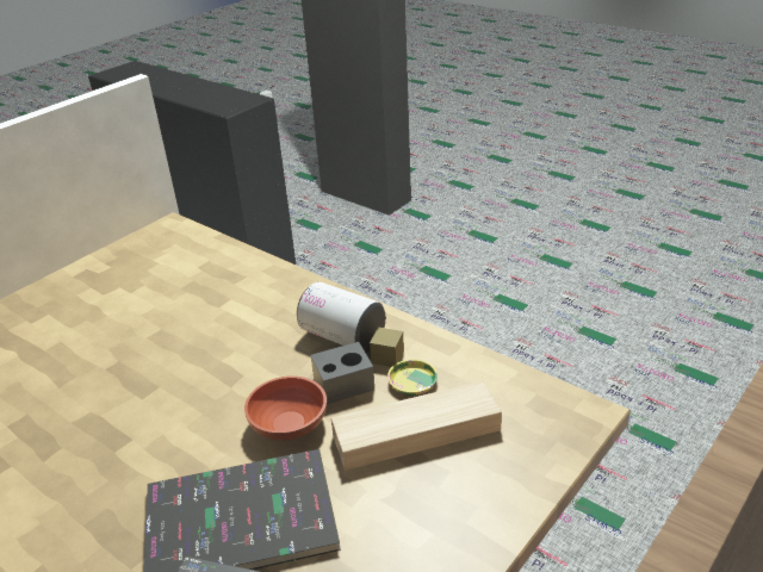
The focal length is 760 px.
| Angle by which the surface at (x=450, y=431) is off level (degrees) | 89 |
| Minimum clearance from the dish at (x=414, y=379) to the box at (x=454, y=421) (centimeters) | 2.8 |
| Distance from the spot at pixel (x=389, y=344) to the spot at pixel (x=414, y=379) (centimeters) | 5.7 |
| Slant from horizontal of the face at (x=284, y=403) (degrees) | 32 |
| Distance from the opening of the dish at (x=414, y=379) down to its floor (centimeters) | 0.9 |
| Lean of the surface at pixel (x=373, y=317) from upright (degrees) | 1 |
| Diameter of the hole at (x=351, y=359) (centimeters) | 2.8 |
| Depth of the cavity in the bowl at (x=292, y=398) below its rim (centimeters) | 3.3 |
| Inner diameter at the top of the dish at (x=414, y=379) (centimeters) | 6.2 |
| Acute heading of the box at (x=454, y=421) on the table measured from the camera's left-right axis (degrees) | 16 |
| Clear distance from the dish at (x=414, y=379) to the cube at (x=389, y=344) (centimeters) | 0.5 |
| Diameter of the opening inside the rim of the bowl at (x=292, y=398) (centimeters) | 9.5 |
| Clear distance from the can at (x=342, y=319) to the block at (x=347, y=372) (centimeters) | 0.5 |
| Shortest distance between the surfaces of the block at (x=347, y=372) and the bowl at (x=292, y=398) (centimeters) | 0.5 |
